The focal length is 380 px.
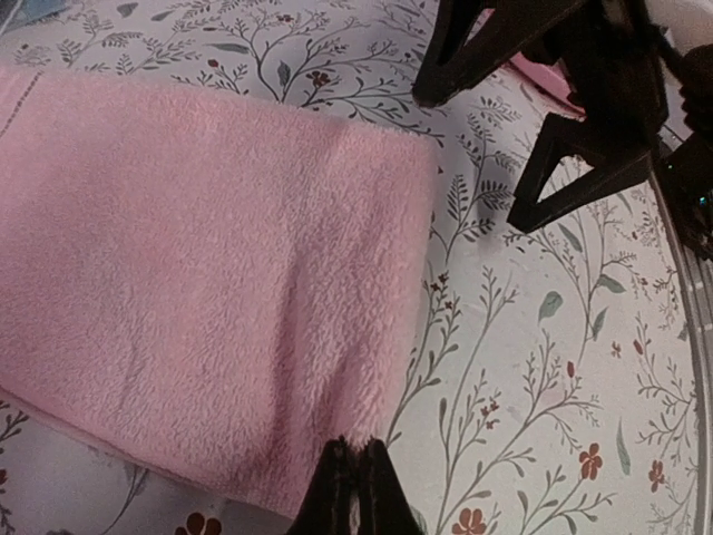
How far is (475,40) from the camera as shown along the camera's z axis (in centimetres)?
10.5

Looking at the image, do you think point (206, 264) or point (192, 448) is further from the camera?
point (206, 264)

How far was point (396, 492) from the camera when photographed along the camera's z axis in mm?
67

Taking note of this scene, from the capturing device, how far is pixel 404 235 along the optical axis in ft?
0.446

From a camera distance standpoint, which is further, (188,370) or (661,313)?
(661,313)

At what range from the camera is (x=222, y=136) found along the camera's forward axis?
15.3 cm

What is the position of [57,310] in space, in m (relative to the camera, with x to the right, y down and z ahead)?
(-0.105, 0.017, 0.106)

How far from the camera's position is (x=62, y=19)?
0.661ft

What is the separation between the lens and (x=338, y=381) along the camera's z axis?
0.105m

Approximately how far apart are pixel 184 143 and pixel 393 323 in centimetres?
11.5

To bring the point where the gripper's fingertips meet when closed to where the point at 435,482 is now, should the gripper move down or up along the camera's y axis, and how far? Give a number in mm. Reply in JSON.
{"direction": "down", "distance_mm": 29}

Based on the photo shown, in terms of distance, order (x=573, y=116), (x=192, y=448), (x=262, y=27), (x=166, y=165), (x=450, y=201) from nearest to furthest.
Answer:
(x=192, y=448) → (x=166, y=165) → (x=450, y=201) → (x=262, y=27) → (x=573, y=116)

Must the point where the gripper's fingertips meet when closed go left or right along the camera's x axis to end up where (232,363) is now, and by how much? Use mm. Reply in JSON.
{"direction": "left", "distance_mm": 39}

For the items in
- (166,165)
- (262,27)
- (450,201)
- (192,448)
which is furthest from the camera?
(262,27)

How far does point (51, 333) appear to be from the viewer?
0.102 m

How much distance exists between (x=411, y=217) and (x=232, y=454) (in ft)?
0.338

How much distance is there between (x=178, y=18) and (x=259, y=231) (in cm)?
21.8

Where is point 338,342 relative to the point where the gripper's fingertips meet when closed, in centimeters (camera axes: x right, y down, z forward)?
(-0.5, -2.8, 1.9)

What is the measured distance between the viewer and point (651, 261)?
23.3cm

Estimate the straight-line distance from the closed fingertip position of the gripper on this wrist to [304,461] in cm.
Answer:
1.6

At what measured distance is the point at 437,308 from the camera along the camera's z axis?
0.525 ft

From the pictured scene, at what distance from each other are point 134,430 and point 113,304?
0.043 m

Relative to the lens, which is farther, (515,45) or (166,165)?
(166,165)

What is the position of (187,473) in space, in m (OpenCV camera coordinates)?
(-0.051, 0.065, 0.097)

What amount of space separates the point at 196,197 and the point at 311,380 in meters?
0.083

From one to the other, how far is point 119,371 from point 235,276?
0.170 ft

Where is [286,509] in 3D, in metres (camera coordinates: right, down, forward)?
(-0.020, 0.074, 0.097)
